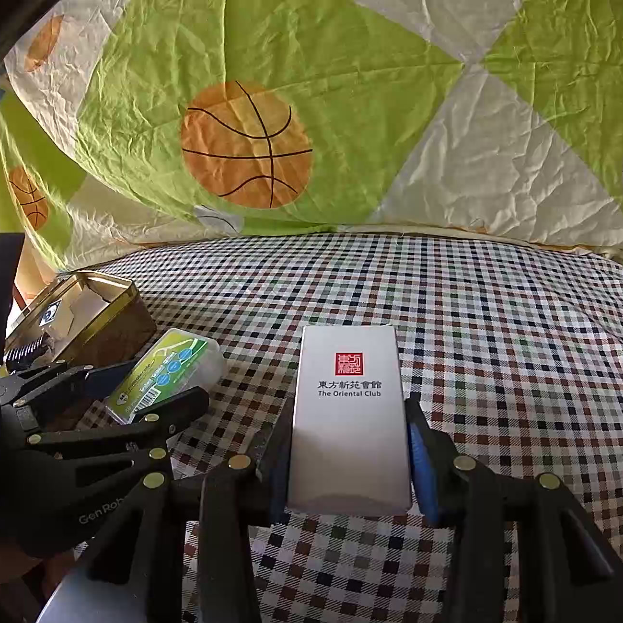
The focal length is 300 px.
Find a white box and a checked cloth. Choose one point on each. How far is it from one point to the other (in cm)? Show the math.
White box: pixel (350, 466), depth ≈ 9.0 cm
Checked cloth: pixel (562, 364), depth ≈ 17.7 cm
Difference in the image plane ≈ 16.0 cm
Depth difference = 17.7 - 9.0 = 8.7 cm
Total distance = √(difference in the image plane² + depth difference²) = √(16.0² + 8.7²) = 18.2 cm
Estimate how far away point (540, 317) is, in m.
0.216
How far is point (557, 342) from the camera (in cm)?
19.4
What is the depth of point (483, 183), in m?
0.264
